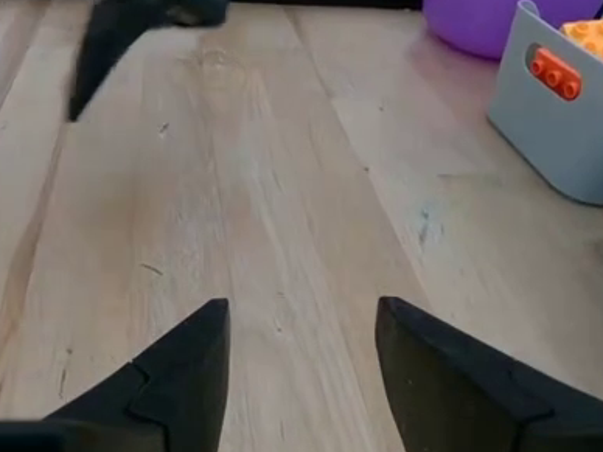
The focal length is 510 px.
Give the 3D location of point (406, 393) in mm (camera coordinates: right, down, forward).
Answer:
(18, 29, 90)

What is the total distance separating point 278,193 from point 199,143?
6.8cm

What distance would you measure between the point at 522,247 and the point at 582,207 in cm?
6.8

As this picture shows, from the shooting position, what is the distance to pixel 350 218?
288 millimetres

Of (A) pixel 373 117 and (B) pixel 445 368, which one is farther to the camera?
(A) pixel 373 117

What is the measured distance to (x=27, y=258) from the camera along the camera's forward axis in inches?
9.00

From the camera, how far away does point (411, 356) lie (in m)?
0.09

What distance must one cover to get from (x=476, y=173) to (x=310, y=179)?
0.11m

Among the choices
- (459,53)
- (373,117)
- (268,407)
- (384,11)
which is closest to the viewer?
(268,407)

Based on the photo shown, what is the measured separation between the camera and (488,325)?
243 mm

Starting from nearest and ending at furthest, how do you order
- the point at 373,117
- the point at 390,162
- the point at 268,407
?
the point at 268,407
the point at 390,162
the point at 373,117

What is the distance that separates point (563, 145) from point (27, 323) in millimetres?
315

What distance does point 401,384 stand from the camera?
3.62 inches

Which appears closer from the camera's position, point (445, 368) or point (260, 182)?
point (445, 368)

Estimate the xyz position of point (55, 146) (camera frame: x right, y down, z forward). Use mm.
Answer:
(-153, -49, 298)

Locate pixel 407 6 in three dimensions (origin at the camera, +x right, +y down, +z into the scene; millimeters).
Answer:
(117, -243, 574)

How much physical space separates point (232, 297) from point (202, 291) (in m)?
0.01

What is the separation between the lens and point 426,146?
0.36 metres

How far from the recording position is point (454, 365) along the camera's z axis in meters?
0.07

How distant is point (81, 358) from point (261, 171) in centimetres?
15.6

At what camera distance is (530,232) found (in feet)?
0.99

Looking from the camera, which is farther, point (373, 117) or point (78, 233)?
point (373, 117)

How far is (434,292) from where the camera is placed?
0.25 meters
